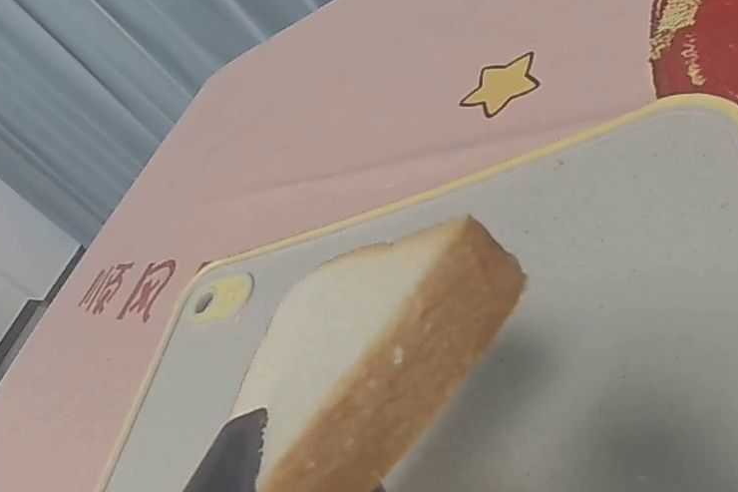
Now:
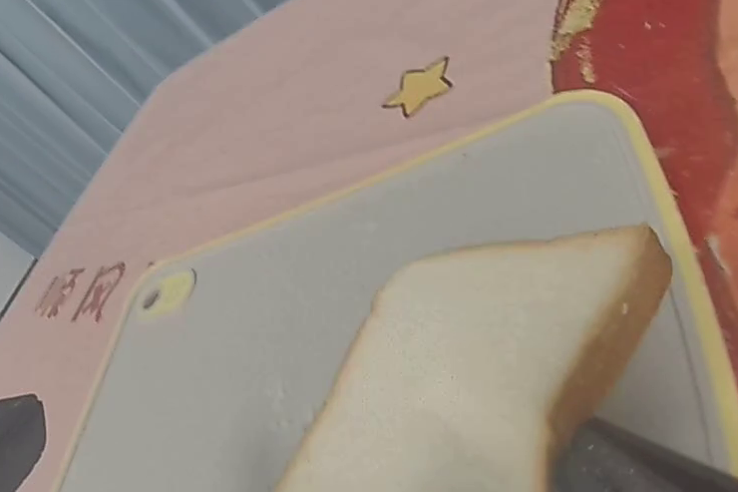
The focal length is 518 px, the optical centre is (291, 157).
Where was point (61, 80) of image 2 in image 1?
[112, 71]
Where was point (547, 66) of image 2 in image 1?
[647, 66]
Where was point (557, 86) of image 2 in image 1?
[662, 88]
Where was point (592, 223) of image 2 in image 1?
[713, 245]
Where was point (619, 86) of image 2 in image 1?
[733, 91]
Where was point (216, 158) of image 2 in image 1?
[275, 154]
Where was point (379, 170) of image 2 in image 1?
[459, 174]
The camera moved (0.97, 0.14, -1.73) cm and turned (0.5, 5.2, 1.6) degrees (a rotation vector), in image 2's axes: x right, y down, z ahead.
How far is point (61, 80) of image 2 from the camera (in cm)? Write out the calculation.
Match in image 1: (112, 71)
Lens distortion: too large to triangulate
Depth by eye ≈ 160.7 cm
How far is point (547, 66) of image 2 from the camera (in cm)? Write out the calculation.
Match in image 1: (647, 66)
Lens distortion: too large to triangulate
Depth by eye ≈ 18.1 cm
